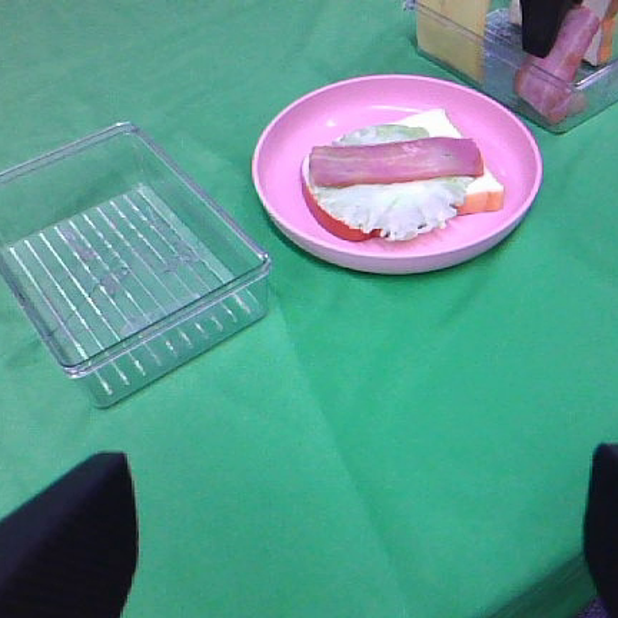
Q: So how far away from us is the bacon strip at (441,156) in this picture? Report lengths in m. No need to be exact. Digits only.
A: 0.51
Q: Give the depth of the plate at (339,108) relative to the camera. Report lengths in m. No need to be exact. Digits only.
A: 0.58
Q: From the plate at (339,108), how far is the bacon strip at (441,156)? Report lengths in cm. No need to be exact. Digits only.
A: 11
